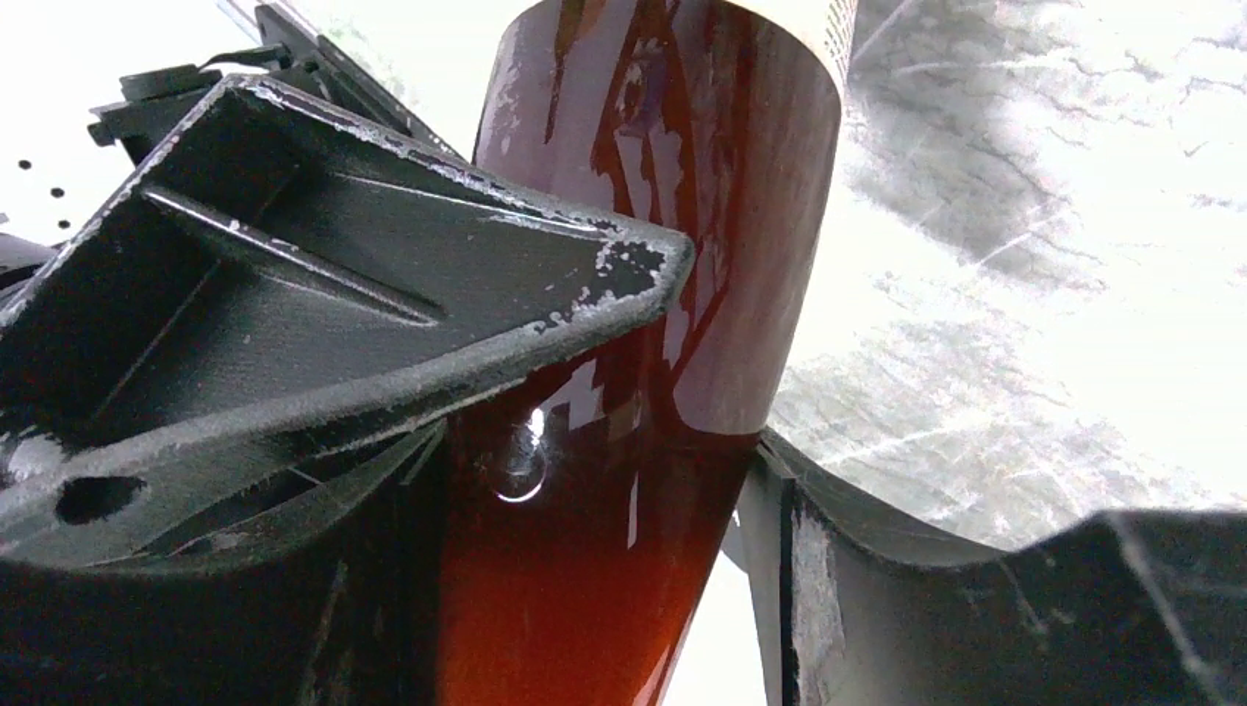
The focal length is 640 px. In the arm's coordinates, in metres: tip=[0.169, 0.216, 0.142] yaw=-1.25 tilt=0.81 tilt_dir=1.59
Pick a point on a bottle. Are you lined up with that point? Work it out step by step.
Bottle: at (721, 309)
Where the gripper would land if lowered vertically: (885, 243)
Error right in the image ≈ 0.027 m (measured parallel to the ground, though from here the point appears left of the landing spot)
Error up in the image ≈ 0.045 m (measured parallel to the ground, though from here the point appears below the landing spot)
Image right, in the arm's axes = (cos(yaw), sin(yaw)) = (cos(-1.25), sin(-1.25)) = (0.315, -0.949)
Image up, in the arm's axes = (-sin(yaw), cos(yaw)) = (0.949, 0.315)
Move = error right * image right + error up * image up = 0.027 * (0.315, -0.949) + 0.045 * (0.949, 0.315) = (0.051, -0.011) m
Goal = tip + move = (0.169, 0.216) + (0.051, -0.011) = (0.220, 0.205) m
Length of the move = sqrt(0.051^2 + (-0.011)^2) = 0.052 m
Lined up (within 0.02 m)? 0.052 >= 0.02, so no
